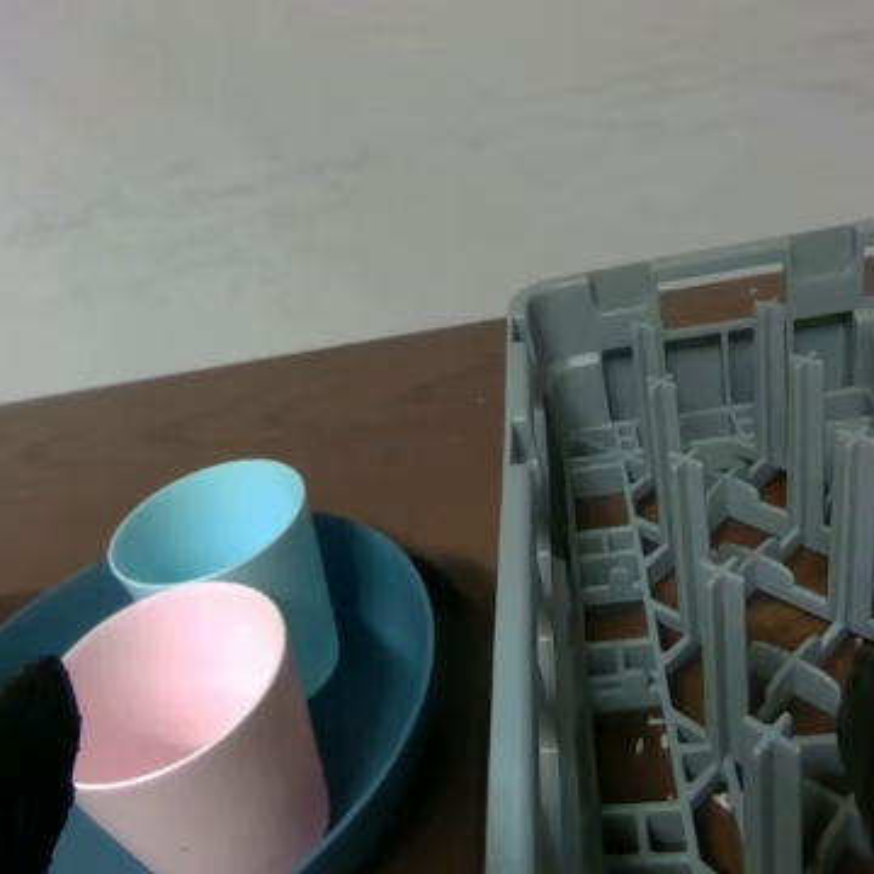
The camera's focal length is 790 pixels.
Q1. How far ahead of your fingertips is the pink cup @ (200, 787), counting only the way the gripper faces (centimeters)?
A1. 7.1 cm

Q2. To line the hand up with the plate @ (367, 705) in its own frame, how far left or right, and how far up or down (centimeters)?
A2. Left by 2.9 cm, down by 15.4 cm

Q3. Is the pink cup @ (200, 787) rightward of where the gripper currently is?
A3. Nope

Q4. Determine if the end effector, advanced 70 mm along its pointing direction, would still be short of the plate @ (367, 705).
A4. Yep

